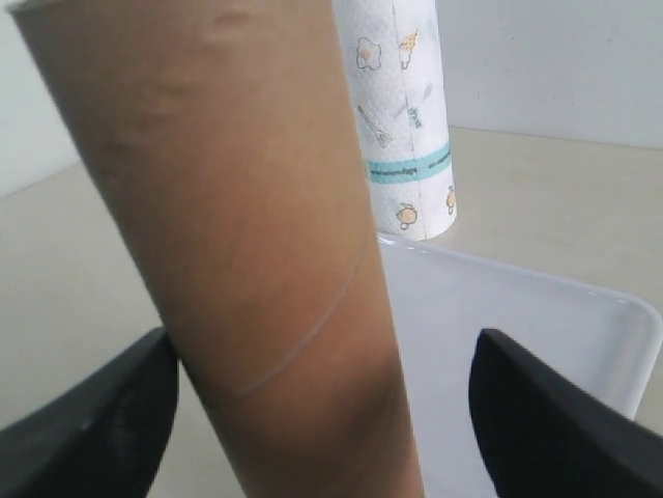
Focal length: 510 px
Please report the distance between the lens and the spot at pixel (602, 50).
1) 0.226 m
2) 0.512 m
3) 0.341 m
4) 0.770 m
2
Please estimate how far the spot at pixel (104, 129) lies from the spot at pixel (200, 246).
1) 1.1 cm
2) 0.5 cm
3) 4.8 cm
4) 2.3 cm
4
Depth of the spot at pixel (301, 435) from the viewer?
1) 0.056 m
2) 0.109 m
2
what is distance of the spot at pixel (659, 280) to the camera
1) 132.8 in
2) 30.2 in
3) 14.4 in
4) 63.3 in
3
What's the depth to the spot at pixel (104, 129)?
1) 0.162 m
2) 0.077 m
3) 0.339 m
2
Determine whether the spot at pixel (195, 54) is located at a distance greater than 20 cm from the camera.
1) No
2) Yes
1
